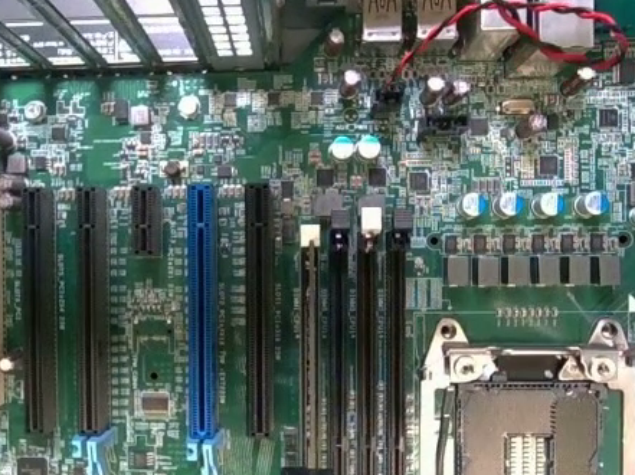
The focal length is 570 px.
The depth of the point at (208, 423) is 19.4 cm.
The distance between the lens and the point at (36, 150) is 20.6 cm.
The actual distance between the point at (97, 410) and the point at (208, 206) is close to 8.4 cm.
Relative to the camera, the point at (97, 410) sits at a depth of 19.4 cm.
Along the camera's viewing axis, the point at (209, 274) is 19.7 cm out.
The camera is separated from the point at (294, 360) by 20.6 cm.
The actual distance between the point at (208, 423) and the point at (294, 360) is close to 3.8 cm.
